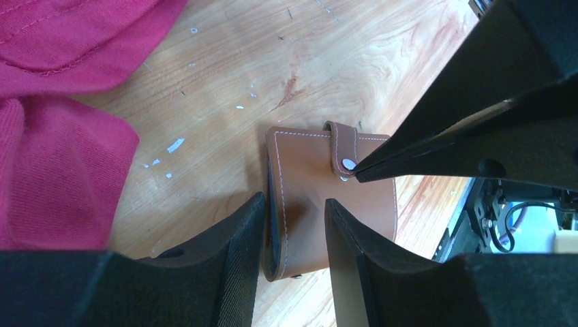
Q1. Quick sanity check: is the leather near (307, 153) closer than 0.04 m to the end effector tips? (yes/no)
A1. Yes.

